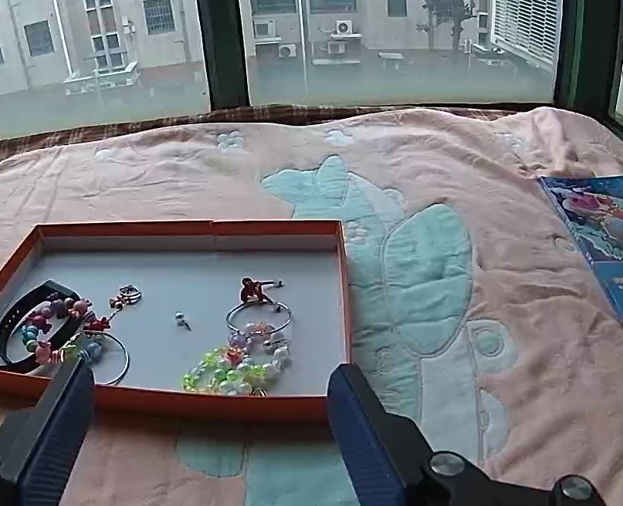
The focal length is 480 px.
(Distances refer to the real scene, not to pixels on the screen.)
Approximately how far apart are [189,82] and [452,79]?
426mm

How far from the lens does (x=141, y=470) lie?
0.827 ft

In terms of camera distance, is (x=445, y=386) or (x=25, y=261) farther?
(x=25, y=261)

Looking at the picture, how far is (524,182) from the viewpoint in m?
0.53

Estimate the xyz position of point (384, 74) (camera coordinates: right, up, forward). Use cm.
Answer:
(12.3, 27.6, 70.7)

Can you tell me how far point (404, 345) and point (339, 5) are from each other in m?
0.52

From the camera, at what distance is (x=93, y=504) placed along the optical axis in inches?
9.00

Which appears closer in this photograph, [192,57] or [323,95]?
[192,57]

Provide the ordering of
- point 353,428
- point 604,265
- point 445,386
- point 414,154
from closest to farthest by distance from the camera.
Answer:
point 353,428, point 445,386, point 604,265, point 414,154

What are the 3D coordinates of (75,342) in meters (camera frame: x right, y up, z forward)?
(-0.174, -0.070, 0.320)

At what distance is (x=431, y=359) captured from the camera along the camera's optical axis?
331 millimetres

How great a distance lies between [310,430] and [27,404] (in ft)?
0.65

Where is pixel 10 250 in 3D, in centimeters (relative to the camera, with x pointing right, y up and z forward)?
(-31.9, 0.1, 43.5)

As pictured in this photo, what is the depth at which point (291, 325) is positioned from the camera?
0.36 meters

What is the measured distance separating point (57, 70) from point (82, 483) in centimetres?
62.3

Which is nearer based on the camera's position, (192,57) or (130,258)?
(130,258)

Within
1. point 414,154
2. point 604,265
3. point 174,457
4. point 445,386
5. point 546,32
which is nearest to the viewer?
point 174,457

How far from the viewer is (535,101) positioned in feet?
2.53

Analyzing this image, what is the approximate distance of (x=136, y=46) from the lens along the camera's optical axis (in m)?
0.62

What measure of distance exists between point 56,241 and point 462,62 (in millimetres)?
657

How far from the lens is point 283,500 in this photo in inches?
9.58

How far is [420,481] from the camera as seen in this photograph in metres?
0.08

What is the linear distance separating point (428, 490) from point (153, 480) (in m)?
0.23
